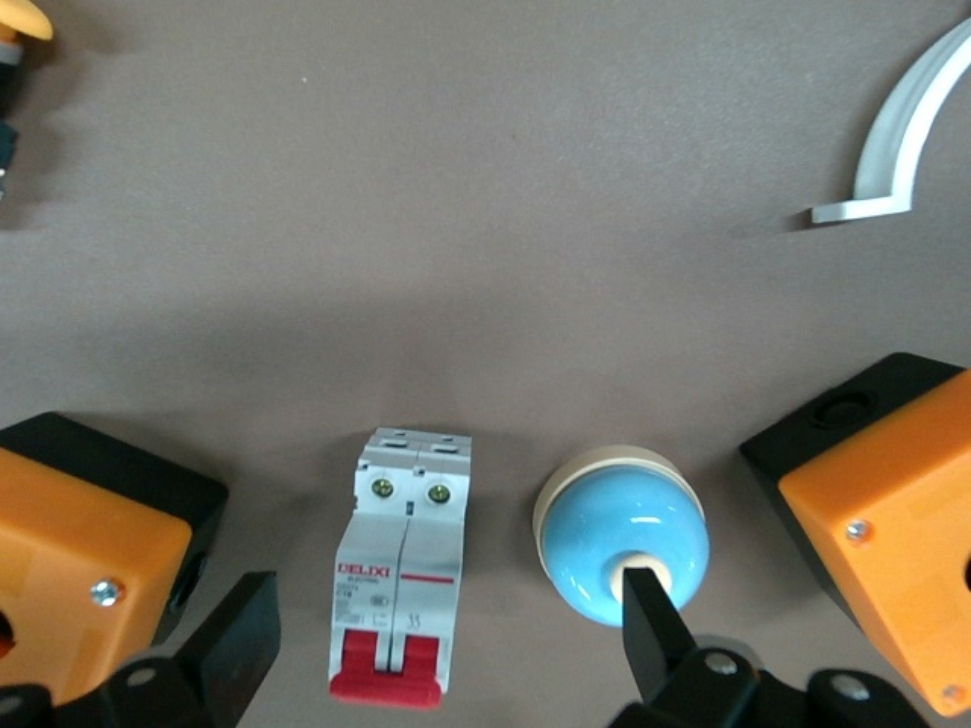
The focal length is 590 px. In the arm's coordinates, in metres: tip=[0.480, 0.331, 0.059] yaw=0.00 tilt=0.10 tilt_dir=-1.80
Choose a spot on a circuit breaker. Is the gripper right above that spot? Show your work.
Circuit breaker: at (398, 583)
Where the gripper would land: (451, 574)
Gap right in the picture ≈ -0.015 m
Gap up in the picture ≈ -0.002 m
Picture right, in the arm's axes = (cos(yaw), sin(yaw)) = (cos(0.00), sin(0.00)) = (1.000, 0.000)
Picture up, in the arm's axes = (-sin(yaw), cos(yaw)) = (0.000, 1.000)
Move = gap right · picture right + gap up · picture up = -0.015 · (1.000, 0.000) + (-0.002) · (0.000, 1.000) = (-0.015, -0.002) m
New position = tip + move = (0.480, 0.331) + (-0.015, -0.002) = (0.465, 0.329) m
Length of the move = √((-0.015)² + (-0.002)²) = 0.015 m
Lined up (within 0.02 m)? 0.015 < 0.02, so yes
